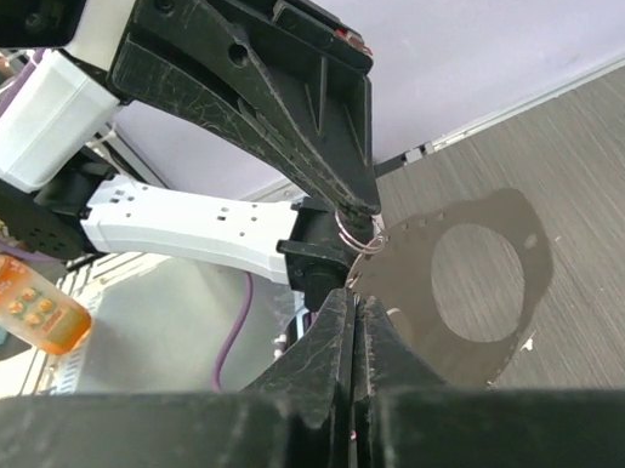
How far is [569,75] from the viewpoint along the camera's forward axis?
0.713 m

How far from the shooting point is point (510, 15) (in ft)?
2.186

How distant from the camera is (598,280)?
45.2 cm

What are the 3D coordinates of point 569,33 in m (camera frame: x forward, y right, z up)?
(0.683, 0.350, 0.273)

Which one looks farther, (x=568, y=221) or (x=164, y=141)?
(x=164, y=141)

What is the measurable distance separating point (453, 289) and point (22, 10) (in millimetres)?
427

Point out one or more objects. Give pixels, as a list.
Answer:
- keyring (405, 268)

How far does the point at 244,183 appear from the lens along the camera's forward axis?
822mm

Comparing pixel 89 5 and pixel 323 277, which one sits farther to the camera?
pixel 323 277

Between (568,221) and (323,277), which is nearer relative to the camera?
(323,277)

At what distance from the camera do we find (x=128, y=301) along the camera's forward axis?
2.664 feet

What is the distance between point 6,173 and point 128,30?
0.299 meters

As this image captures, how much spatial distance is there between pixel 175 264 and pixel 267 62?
0.627m

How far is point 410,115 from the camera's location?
29.87 inches

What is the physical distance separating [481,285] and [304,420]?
1.618 ft

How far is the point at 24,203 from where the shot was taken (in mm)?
481

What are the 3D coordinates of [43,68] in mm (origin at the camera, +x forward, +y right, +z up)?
(365, -176, 109)

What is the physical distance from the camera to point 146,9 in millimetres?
204
